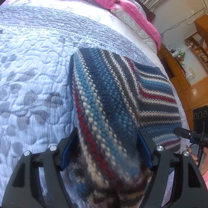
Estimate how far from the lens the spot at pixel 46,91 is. The spot at pixel 46,91 sits about 12.2 cm away.
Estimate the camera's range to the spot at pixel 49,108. About 11.6 cm from the camera.
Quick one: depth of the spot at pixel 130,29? It's roughly 63.9 cm from the lens.
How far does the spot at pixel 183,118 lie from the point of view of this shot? 49.2 cm, roughly.
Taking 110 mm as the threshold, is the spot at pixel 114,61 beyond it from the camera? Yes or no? Yes.
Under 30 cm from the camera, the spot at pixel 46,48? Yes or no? Yes.
